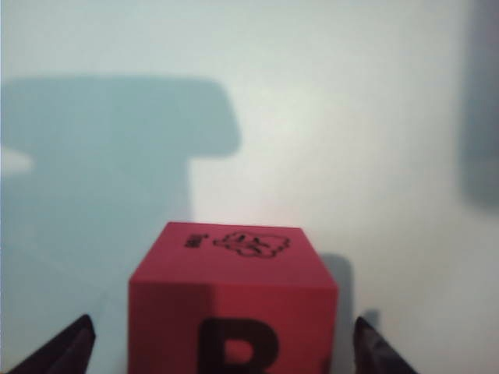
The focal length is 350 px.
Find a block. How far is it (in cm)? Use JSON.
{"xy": [228, 299], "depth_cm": 8.6}
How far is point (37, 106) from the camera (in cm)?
12.3
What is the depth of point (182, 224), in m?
0.130
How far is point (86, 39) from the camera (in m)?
0.120
